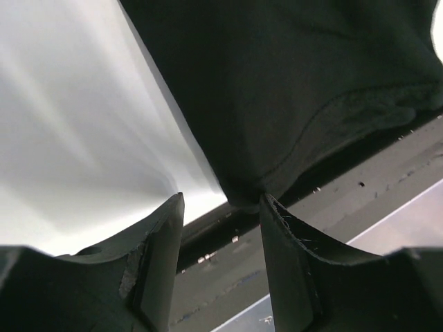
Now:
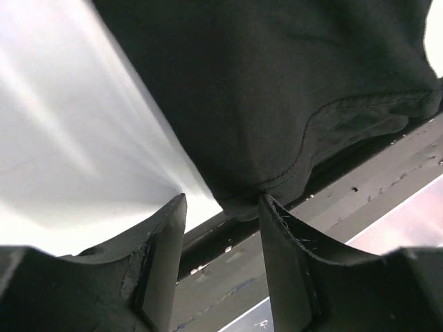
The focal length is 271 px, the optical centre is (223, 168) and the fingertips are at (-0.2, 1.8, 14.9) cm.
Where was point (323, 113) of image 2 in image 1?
[331, 106]
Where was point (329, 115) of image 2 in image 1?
[337, 108]
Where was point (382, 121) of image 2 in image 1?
[389, 113]
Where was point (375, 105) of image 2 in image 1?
[382, 97]
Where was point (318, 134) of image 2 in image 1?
[325, 127]
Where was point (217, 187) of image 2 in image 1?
[222, 176]
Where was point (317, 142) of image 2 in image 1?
[325, 135]
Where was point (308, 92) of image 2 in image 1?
[315, 84]
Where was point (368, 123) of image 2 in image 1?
[375, 115]
